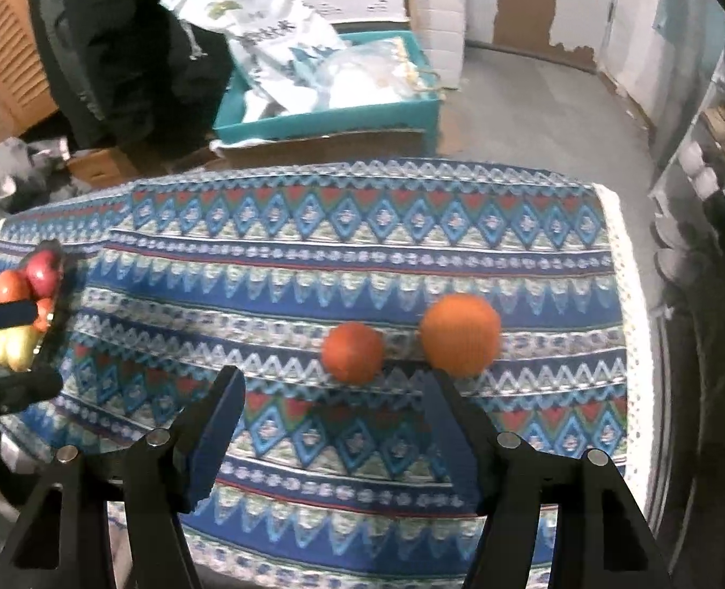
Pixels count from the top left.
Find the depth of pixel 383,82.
438 mm
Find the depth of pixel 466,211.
308 mm
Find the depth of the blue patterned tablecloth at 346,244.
314 mm
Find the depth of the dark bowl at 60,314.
294 mm
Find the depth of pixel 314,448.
239 mm
